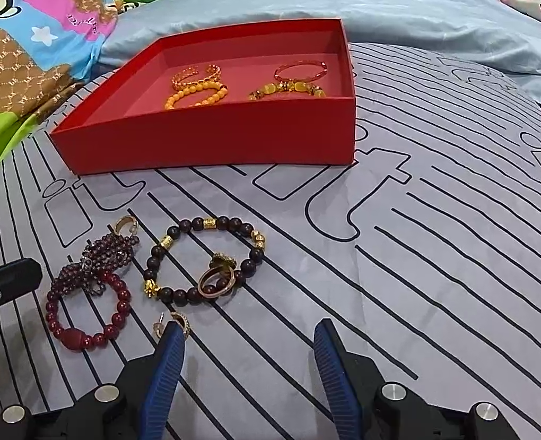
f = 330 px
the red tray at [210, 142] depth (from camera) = 21.8 cm.
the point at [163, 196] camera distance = 22.1 cm.
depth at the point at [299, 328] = 14.7 cm.
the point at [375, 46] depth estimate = 38.8 cm.
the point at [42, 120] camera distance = 43.2 cm.
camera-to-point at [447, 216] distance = 17.9 cm.
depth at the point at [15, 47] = 40.0 cm.
